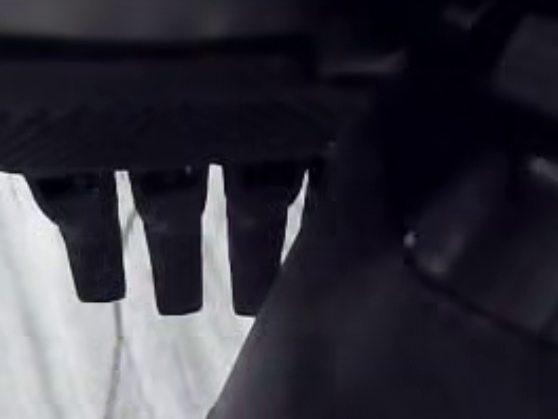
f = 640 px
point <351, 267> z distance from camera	60 mm
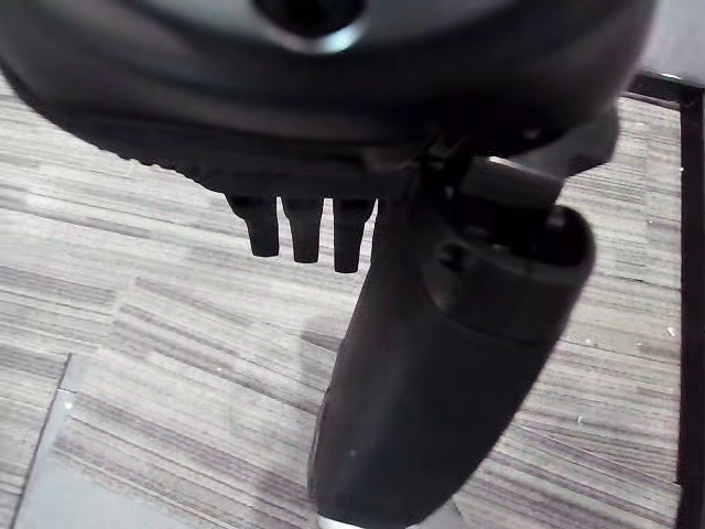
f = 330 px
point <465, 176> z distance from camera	50 mm
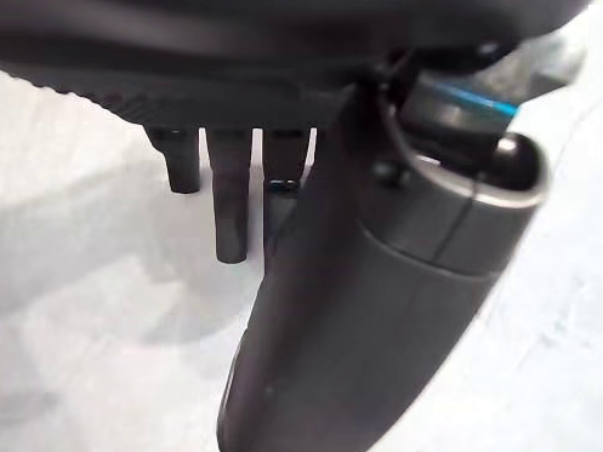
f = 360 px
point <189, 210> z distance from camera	187 mm
